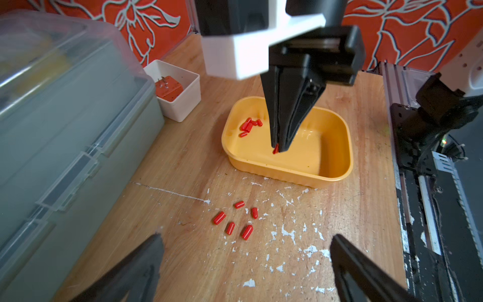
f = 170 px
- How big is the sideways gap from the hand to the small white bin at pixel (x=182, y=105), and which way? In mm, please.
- left by 146 mm
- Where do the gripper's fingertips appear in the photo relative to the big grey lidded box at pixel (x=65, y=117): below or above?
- below
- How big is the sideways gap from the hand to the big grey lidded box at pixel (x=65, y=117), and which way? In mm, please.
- left by 236 mm
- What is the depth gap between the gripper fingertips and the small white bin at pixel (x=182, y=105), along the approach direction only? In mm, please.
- around 337 mm
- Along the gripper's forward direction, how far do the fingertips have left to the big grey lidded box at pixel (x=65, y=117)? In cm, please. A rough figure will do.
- around 15 cm
